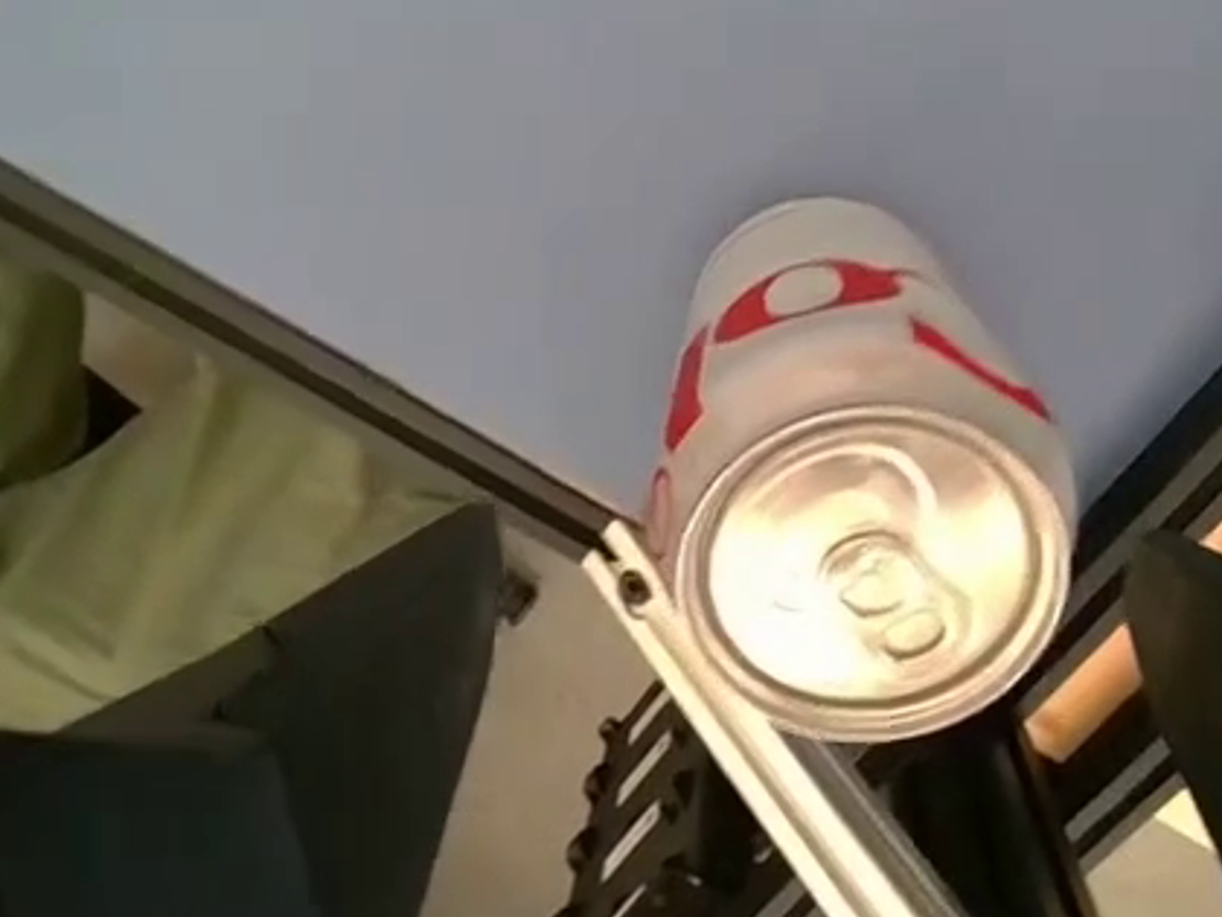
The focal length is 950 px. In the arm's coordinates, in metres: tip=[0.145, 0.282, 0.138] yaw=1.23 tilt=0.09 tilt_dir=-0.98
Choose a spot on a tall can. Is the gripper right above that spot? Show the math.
Tall can: at (859, 516)
Spot straight below the gripper: (824, 477)
Offset right in the picture ≈ 0.005 m
Offset up in the picture ≈ -0.006 m
Picture right, in the arm's axes = (cos(yaw), sin(yaw)) = (cos(1.23), sin(1.23)) = (0.334, 0.942)
Picture up, in the arm's axes = (-sin(yaw), cos(yaw)) = (-0.942, 0.334)
Move = offset right * picture right + offset up * picture up = 0.005 * (0.334, 0.942) + (-0.006) * (-0.942, 0.334) = (0.007, 0.003) m
Goal = tip + move = (0.145, 0.282) + (0.007, 0.003) = (0.152, 0.285) m
Distance to move = sqrt(0.007^2 + 0.003^2) = 0.008 m
Lined up (within 0.02 m)? 0.008 < 0.02, so yes
